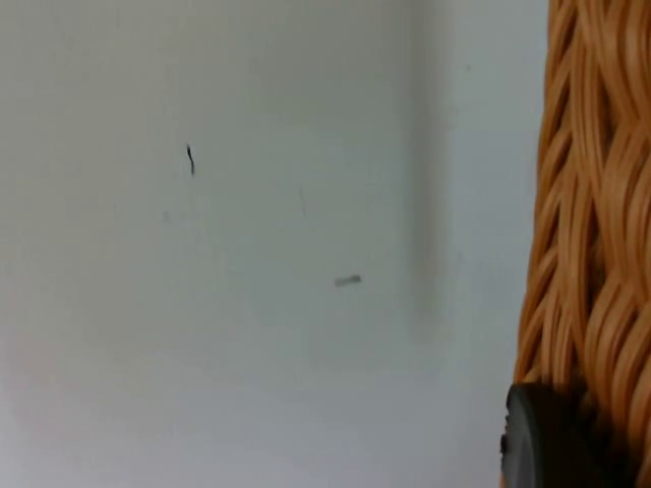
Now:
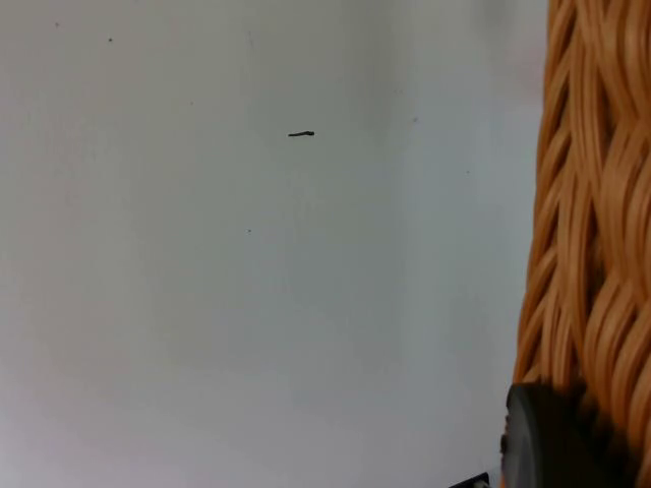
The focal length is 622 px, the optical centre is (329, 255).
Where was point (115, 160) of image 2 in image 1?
[162, 316]
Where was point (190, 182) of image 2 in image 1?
[235, 329]
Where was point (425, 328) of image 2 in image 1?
[463, 446]
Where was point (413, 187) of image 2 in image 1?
[454, 311]
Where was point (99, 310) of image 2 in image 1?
[143, 461]
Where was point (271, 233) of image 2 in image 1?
[313, 369]
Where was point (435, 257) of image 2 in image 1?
[474, 376]
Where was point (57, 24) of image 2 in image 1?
[106, 192]
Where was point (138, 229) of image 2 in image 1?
[183, 379]
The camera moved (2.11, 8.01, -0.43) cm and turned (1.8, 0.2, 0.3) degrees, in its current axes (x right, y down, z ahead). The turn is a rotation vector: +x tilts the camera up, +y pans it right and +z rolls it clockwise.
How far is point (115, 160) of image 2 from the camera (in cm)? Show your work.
Same point in image 1: (162, 316)
Lens distortion: small
Without the rotation = (162, 316) rotated by (-1.8, -0.2, -0.3) degrees = (159, 337)
Parallax in y = 337 - 160 = 177 px
Pixels from centre = 337 - 255 = 82 px
Depth = (focal length * move down - pixels from centre * move ahead) / parallax = (622 * 8.01 - 82 * (-0.43)) / 177 = (4982.22 - (-35.26)) / 177 = 5017.48 / 177 = 28.3 cm
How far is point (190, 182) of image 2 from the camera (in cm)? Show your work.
Same point in image 1: (235, 329)
Lens distortion: small
Without the rotation = (235, 329) rotated by (-1.8, -0.2, -0.3) degrees = (233, 349)
Parallax in y = 349 - 182 = 167 px
Pixels from centre = 349 - 255 = 94 px
Depth = (focal length * move down - pixels from centre * move ahead) / parallax = (622 * 8.01 - 94 * (-0.43)) / 167 = (4982.22 - (-40.42)) / 167 = 5022.64 / 167 = 30.1 cm
